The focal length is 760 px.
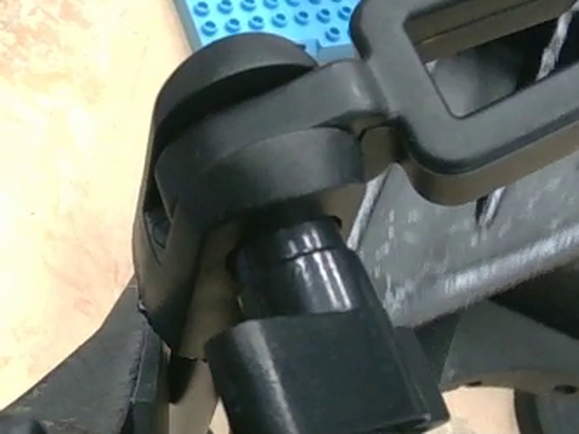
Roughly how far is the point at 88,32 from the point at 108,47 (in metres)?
0.02

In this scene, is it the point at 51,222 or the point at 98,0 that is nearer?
the point at 51,222

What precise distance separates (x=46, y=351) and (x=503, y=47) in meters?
0.28

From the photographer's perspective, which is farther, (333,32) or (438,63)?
(333,32)

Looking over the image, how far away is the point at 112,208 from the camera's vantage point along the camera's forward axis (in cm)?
41.3

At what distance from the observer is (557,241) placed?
0.495 feet

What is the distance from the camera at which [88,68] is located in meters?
0.45

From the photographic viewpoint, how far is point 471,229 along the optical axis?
0.485 ft

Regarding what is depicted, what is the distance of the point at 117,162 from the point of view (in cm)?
42.7

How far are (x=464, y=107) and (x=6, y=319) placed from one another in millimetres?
283

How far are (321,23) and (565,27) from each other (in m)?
0.35

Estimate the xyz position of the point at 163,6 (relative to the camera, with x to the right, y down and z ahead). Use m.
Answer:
(-0.084, -0.139, 0.490)

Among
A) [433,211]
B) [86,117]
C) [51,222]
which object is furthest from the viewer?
[86,117]

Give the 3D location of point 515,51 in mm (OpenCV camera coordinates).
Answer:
(47, -35, 163)

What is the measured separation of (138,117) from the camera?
44.4cm

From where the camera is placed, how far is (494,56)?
0.537ft

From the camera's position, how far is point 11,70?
1.427 feet
